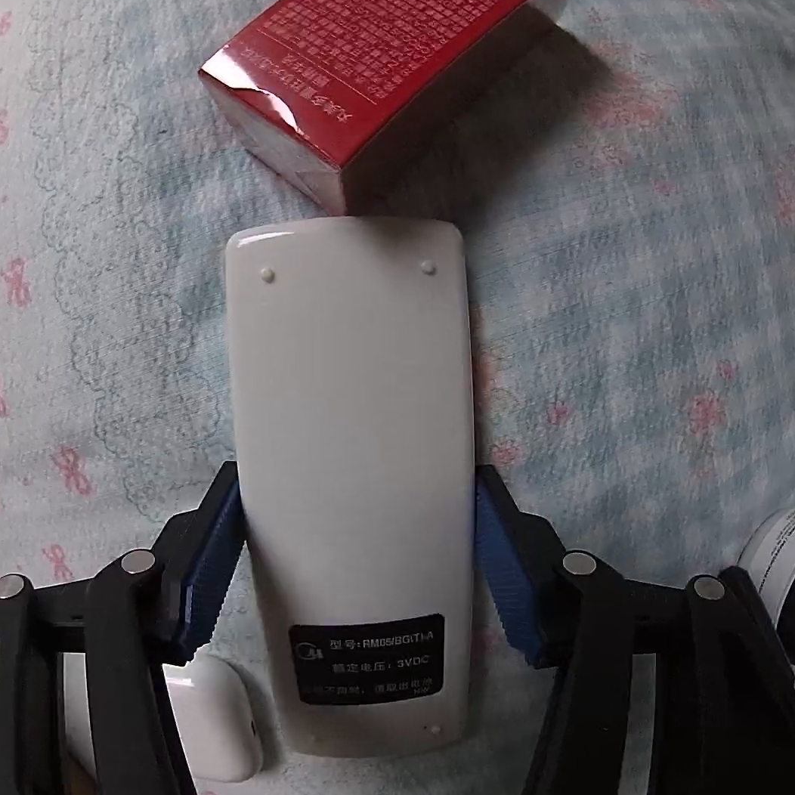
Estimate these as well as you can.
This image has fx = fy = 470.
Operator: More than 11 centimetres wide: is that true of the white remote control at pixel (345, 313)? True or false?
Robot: false
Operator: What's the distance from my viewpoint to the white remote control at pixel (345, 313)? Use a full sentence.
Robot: The white remote control at pixel (345, 313) appears at a camera distance of 10.6 centimetres.
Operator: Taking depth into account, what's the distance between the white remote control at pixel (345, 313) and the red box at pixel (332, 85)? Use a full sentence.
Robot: The actual distance between the white remote control at pixel (345, 313) and the red box at pixel (332, 85) is close to 5.1 centimetres.
